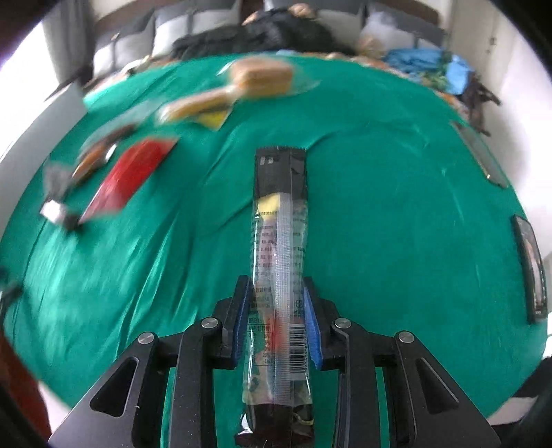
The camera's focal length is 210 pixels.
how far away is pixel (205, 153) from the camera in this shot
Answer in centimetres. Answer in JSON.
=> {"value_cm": 19.2}
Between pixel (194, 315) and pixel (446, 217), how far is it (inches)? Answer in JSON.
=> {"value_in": 9.0}
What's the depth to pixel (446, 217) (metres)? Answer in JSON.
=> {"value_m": 0.157}
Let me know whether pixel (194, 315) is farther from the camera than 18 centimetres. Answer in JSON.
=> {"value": false}
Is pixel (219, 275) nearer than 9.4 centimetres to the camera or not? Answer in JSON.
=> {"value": false}
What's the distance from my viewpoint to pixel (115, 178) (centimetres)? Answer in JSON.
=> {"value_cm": 13.2}
